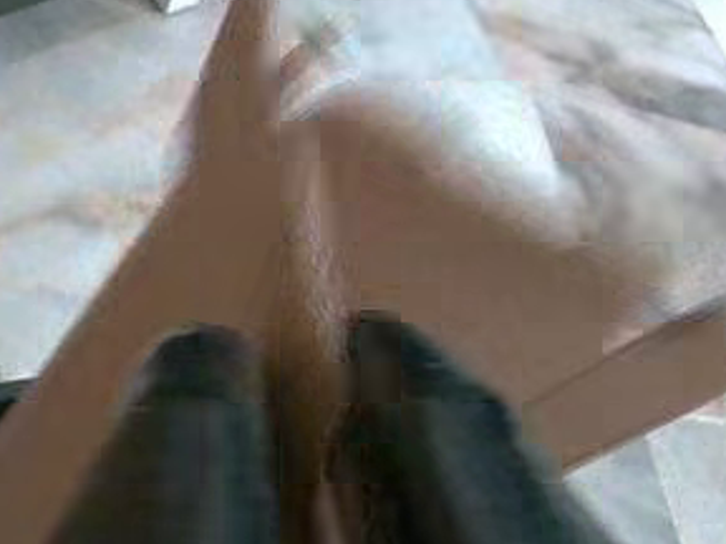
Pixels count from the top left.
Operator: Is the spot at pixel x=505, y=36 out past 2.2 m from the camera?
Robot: no
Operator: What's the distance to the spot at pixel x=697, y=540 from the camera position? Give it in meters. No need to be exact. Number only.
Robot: 0.92
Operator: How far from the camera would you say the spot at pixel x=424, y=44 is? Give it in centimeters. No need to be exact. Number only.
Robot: 107
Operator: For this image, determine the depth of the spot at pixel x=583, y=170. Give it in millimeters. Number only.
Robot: 1069
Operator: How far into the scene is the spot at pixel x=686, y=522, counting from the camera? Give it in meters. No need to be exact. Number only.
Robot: 0.93
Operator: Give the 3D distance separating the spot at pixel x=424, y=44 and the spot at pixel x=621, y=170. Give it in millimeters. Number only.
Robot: 237
